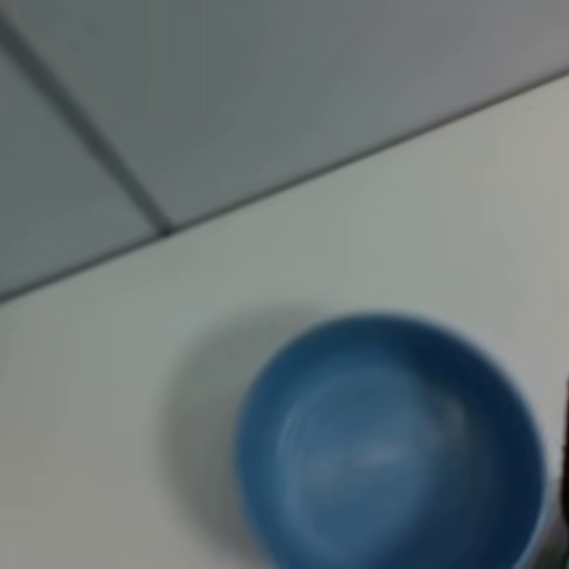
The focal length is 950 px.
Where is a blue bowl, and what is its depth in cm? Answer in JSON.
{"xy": [392, 450], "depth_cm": 38.0}
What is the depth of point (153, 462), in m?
0.398
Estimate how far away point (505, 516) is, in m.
0.351
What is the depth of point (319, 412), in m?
0.388
